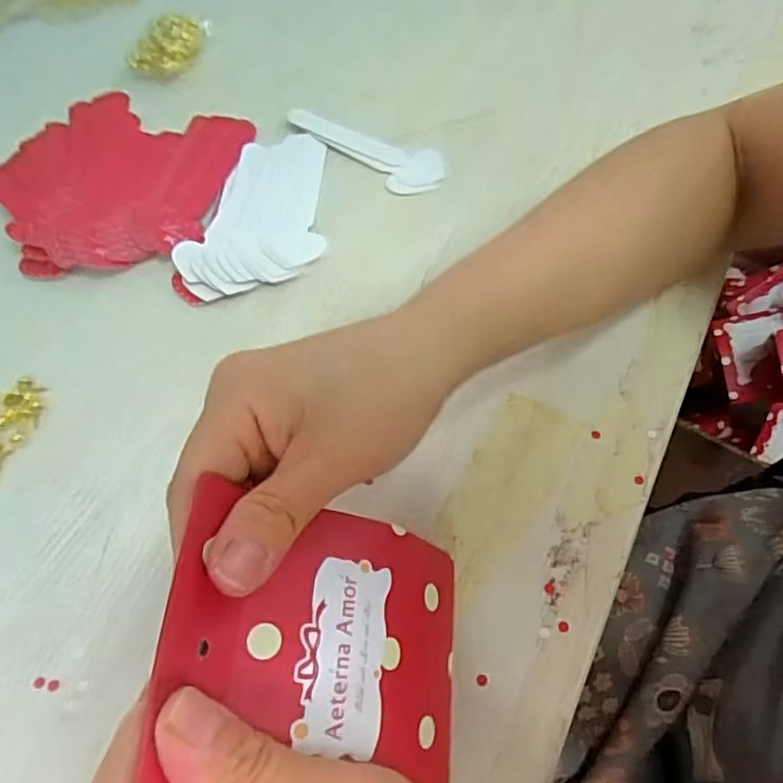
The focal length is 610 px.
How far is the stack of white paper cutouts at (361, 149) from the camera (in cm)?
41.9
